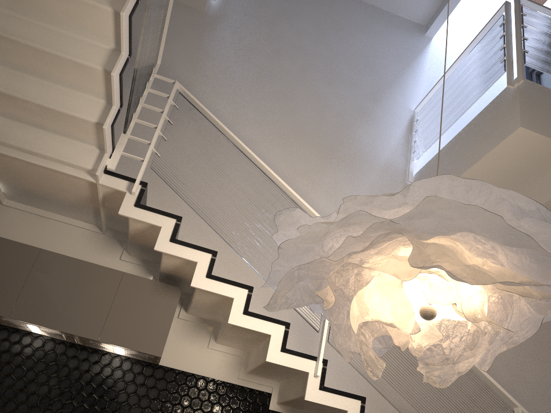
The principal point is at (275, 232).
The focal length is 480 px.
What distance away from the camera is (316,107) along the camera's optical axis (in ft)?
16.9

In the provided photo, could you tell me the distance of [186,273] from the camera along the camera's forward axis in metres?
3.54

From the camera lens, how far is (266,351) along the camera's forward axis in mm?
3321

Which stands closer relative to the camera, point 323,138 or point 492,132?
point 492,132

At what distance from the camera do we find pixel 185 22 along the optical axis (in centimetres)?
513

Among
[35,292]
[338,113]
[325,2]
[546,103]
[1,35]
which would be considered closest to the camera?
[1,35]

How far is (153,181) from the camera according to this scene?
14.0 ft

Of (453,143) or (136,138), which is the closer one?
(136,138)

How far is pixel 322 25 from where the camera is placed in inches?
224

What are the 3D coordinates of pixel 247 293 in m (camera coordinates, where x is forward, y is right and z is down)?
(3.14, -0.18, 0.40)

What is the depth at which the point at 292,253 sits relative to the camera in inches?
61.5

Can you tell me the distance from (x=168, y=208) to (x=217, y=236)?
1.63 feet

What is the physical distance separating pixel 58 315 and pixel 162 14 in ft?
7.17

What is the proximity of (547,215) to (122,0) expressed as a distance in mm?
2463

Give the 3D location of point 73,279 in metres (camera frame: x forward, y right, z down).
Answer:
(3.41, -1.44, 0.33)

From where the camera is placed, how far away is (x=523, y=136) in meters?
3.59

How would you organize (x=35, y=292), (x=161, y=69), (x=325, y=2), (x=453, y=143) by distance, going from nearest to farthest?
(x=35, y=292)
(x=453, y=143)
(x=161, y=69)
(x=325, y=2)

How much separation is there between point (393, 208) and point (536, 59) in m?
3.37

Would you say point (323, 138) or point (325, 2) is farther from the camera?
point (325, 2)

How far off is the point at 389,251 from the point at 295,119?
3.72 metres

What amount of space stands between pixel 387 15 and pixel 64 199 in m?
4.65

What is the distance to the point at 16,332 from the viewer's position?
11.4 feet

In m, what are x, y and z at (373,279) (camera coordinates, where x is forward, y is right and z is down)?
(1.54, 0.32, 0.15)
